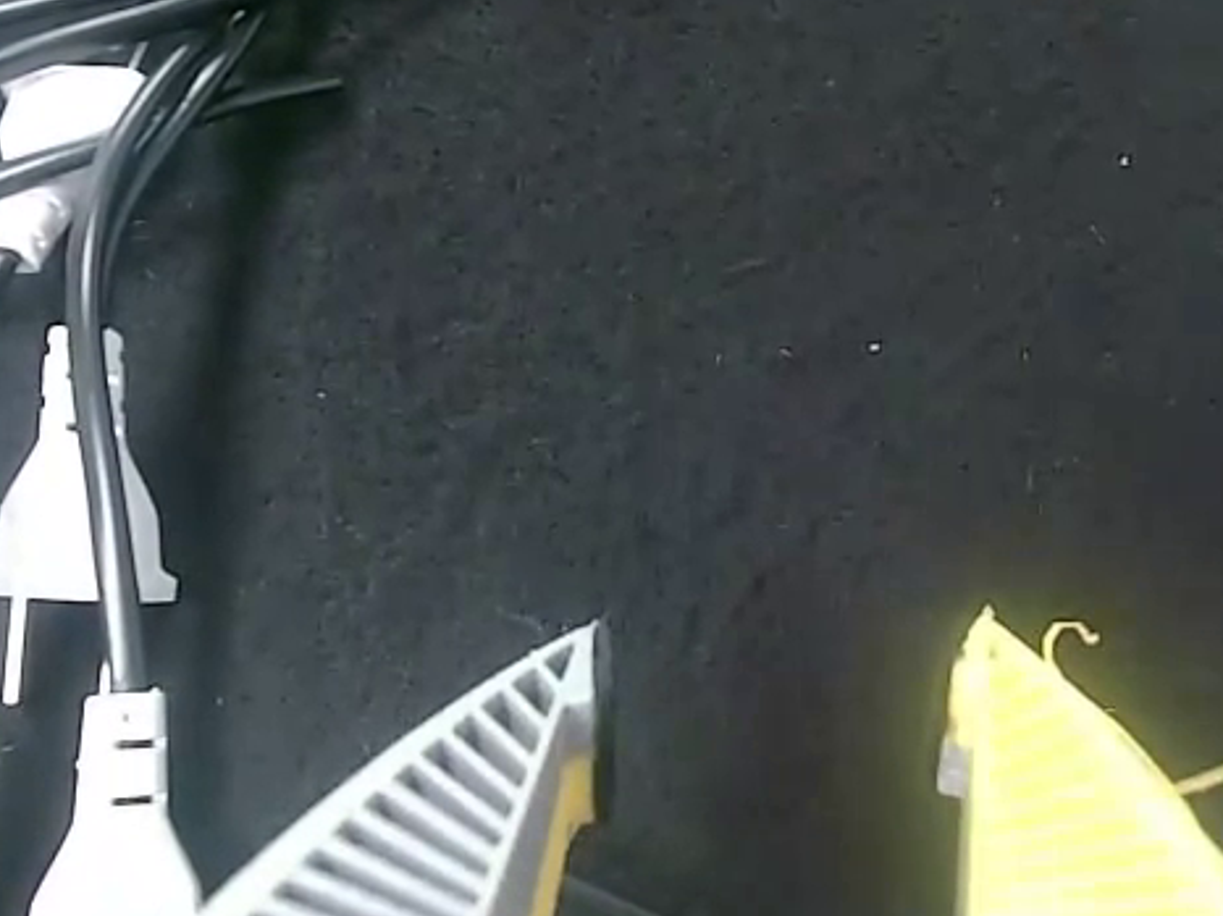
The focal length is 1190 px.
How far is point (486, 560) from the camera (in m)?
0.18
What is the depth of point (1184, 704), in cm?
17.9
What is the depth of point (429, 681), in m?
0.17
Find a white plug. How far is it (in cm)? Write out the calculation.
Position in the image: (114, 909)
Opposite edges: (61, 848), (197, 887)
Apparent size = √((197 − 61)² + (887 − 848)²) = 141 px
True size ≈ 1.7 cm
Distance = focal length × true size / apparent size = 1190 × 1.7 / 141 = 14.3 cm
